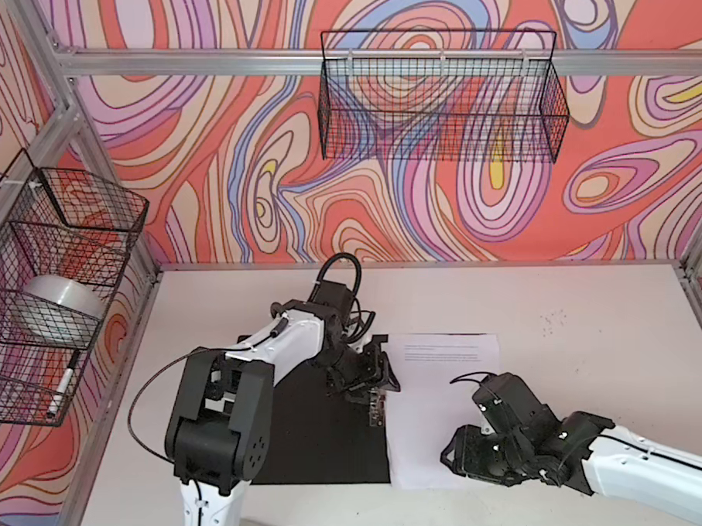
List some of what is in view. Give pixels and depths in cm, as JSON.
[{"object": "silver tape roll in basket", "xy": [65, 292], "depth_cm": 75.8}]
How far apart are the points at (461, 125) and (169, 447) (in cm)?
75.9
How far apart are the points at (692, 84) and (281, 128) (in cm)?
72.6
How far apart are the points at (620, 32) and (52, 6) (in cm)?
88.7
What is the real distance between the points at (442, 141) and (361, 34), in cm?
24.4
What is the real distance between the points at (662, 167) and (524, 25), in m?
0.411
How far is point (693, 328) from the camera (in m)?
1.135
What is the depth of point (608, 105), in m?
1.013
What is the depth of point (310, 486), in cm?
91.3
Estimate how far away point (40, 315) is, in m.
0.724
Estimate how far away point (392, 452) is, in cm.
94.1
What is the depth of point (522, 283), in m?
1.218
